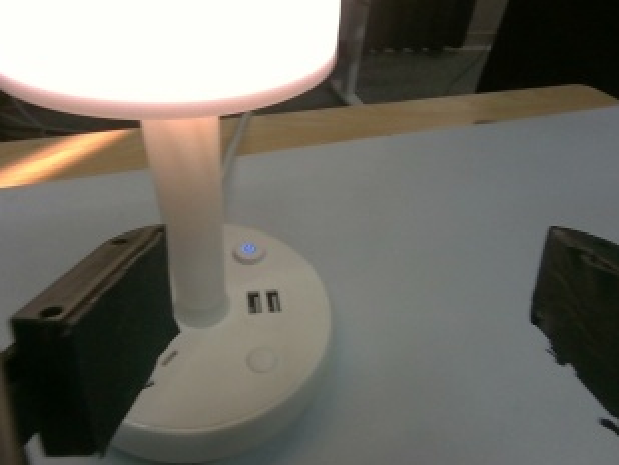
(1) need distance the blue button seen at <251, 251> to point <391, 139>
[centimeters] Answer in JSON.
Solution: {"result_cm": 20.8}
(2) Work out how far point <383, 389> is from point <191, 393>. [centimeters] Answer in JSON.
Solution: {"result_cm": 9.0}
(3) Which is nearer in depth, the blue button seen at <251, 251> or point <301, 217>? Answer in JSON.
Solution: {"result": "blue button seen at <251, 251>"}
